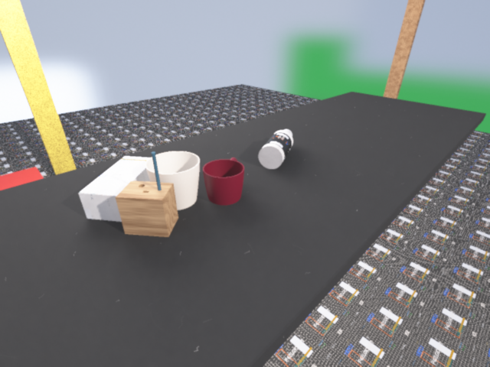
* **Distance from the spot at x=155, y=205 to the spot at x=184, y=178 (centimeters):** 7.2
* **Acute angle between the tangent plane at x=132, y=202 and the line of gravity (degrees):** 0
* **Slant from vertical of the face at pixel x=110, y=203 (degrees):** 0
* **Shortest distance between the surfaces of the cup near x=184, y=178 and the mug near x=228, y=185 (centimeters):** 0.6
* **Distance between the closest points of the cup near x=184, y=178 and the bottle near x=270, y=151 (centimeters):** 16.3
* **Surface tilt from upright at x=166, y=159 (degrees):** 6
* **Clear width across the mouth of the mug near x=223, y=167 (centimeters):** 6.9
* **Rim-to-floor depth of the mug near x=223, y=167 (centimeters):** 5.6
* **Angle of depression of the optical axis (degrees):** 30
